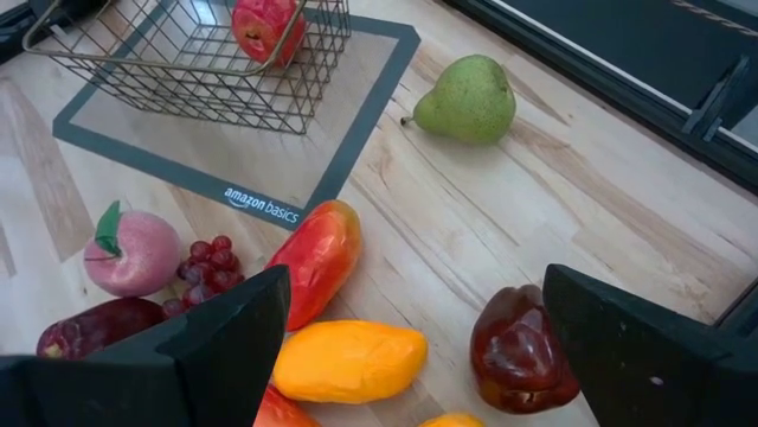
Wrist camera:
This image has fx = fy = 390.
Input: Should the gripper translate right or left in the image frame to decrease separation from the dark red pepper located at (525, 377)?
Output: right
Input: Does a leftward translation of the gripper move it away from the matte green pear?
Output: yes
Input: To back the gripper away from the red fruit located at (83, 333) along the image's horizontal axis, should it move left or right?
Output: right
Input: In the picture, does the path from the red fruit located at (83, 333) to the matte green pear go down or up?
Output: up
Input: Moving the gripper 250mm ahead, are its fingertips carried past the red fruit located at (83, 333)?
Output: yes
